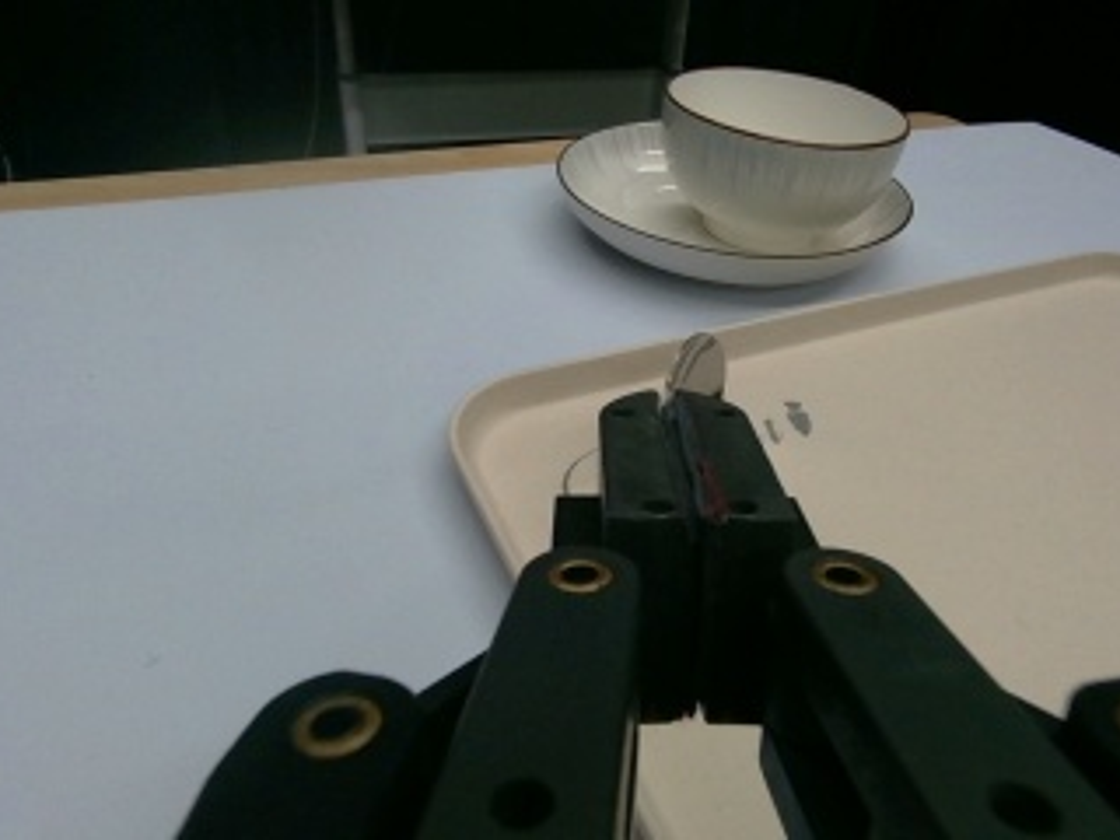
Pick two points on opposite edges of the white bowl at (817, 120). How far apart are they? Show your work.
Actual span ~ 9.9 cm
Edges: (671, 145), (888, 181)
Span in the image = sqrt((888 - 671)**2 + (181 - 145)**2) = 220 px
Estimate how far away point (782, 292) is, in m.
0.362
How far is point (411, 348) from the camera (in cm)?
30.6
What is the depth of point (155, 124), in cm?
150.4
